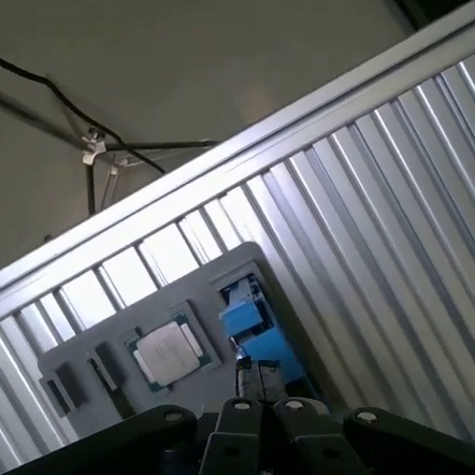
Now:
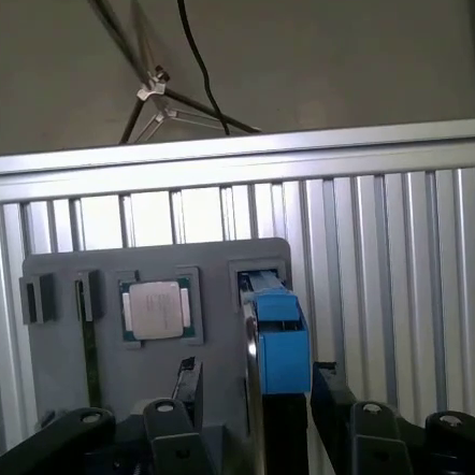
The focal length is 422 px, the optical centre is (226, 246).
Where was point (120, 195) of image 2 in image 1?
[94, 268]
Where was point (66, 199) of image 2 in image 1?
[49, 293]
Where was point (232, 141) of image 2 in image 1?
[171, 176]
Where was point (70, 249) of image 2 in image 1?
[73, 334]
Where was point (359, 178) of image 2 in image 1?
[291, 159]
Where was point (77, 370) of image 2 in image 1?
hidden
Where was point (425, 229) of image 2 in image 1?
[369, 175]
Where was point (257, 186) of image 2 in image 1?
[206, 206]
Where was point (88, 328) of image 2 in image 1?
[117, 395]
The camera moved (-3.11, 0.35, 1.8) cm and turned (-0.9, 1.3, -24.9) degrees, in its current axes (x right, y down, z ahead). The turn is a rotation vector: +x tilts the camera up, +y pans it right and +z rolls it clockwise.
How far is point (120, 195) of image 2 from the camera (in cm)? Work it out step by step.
In image 1: (94, 268)
Lens distortion: small
With the camera's turn undone = (94, 268) rotated by (0.9, -1.3, 24.9) degrees = (88, 202)
Disparity in x = 88 - 120 = -32 px
Pixels from centre = 88 - 226 = -138 px
Depth = (focal length · move right - pixels from centre · move ahead) / disparity = (422 · (-3.11) - (-138) · 1.8) / (-32) = (-1312.42 - (-248.4)) / (-32) = -1064.02 / (-32) = 33.3 cm
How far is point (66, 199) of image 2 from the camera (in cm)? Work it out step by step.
In image 1: (49, 293)
Lens distortion: small
With the camera's turn undone = (49, 293) rotated by (0.9, -1.3, 24.9) degrees = (36, 205)
Disparity in x = 36 - 66 = -30 px
Pixels from centre = 36 - 226 = -190 px
Depth = (focal length · move right - pixels from centre · move ahead) / disparity = (422 · (-3.11) - (-190) · 1.8) / (-30) = (-1312.42 - (-342)) / (-30) = -970.42 / (-30) = 32.3 cm
